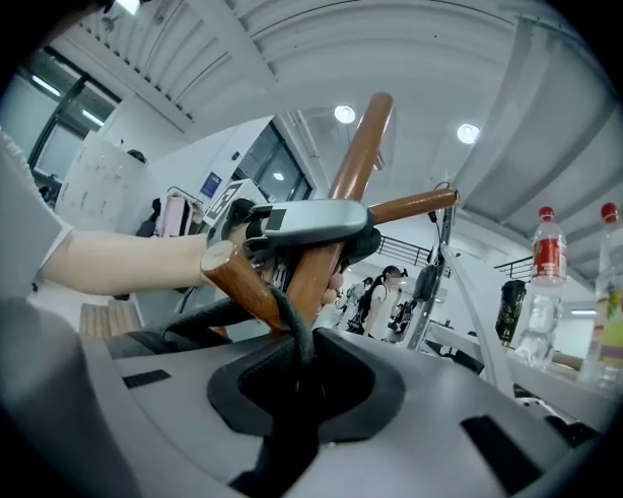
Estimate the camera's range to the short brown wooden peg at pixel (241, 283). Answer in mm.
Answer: 65 mm
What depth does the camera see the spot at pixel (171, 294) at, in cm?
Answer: 177.3 cm
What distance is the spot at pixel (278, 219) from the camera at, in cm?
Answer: 11.4 cm
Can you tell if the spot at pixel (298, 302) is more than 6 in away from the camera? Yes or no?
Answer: no
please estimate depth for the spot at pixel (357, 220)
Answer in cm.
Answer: 9.8 cm
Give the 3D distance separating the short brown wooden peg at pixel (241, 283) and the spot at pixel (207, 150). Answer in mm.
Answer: 3248 mm
